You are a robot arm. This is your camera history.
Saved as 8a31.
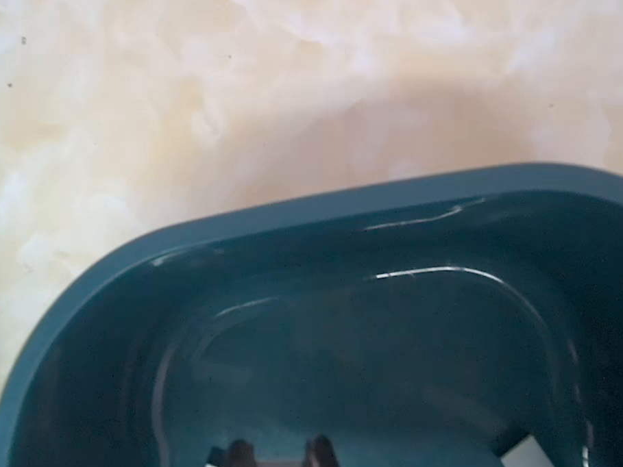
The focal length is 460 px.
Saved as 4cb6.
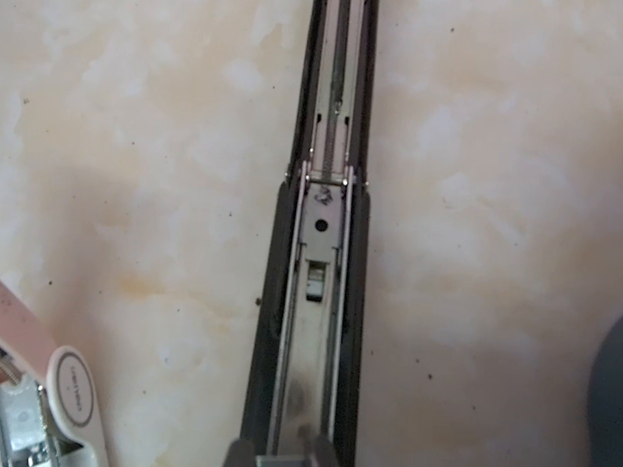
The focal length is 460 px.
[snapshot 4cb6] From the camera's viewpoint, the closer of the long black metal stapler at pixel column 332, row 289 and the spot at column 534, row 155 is the long black metal stapler at pixel column 332, row 289.
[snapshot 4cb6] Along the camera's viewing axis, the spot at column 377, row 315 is 156 mm out.
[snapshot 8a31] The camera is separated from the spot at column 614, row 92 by 166 mm.
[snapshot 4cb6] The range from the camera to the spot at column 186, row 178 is 168 mm.
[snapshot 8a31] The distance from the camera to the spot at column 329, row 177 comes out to 165 mm.
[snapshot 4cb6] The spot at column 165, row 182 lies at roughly 167 mm from the camera.
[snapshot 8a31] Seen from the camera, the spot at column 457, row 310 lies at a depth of 157 mm.
